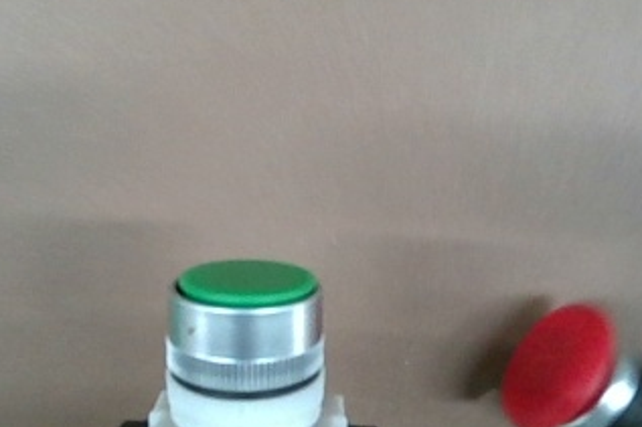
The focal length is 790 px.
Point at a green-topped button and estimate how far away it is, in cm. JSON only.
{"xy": [221, 282], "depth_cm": 13.7}
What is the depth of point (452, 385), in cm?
23.4
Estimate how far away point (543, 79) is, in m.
0.222
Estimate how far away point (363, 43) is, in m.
0.220
